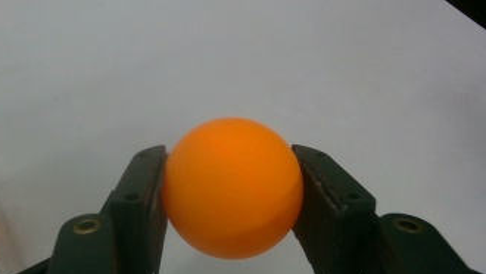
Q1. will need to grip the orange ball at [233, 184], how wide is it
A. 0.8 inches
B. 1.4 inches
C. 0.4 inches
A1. B

